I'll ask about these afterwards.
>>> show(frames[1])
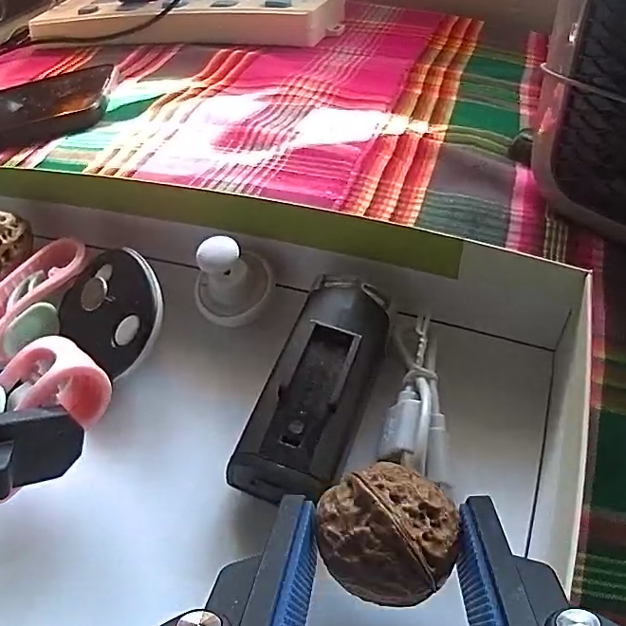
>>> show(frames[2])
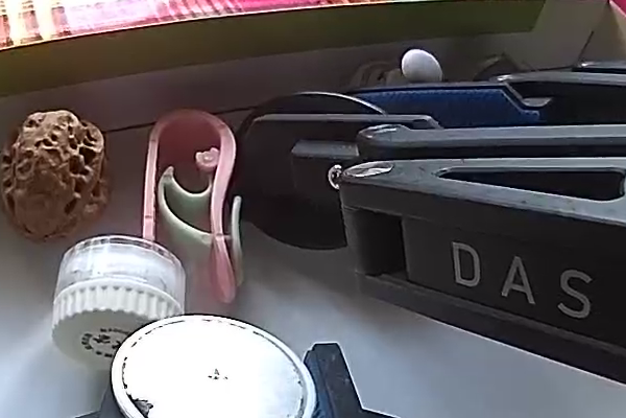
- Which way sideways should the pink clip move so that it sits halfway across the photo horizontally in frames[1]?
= right
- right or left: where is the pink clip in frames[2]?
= left
